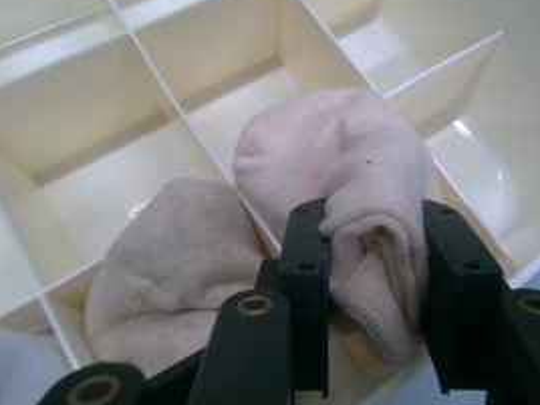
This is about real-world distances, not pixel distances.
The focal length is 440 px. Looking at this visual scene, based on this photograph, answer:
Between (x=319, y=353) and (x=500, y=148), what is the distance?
0.14 metres

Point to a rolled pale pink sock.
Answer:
[343,162]

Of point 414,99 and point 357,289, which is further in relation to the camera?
point 414,99

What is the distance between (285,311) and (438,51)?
16.0cm

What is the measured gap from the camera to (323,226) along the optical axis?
8.6 centimetres

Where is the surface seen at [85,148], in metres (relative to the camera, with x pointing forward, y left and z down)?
(0.183, 0.071, -0.021)

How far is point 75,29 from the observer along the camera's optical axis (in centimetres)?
20.4

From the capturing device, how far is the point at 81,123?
0.562 ft

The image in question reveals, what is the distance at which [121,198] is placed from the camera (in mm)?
178

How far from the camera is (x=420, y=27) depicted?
0.19 metres

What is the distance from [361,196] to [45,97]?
11.8 centimetres

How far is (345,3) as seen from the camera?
19.7 centimetres

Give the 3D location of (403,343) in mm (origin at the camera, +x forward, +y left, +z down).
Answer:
(81, -26, 27)

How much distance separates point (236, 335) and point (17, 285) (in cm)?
13.4

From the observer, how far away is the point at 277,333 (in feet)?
0.21

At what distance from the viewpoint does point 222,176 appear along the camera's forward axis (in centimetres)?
11.7

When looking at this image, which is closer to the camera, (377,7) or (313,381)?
(313,381)

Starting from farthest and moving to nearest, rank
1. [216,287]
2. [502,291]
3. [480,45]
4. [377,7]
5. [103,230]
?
1. [377,7]
2. [103,230]
3. [480,45]
4. [216,287]
5. [502,291]
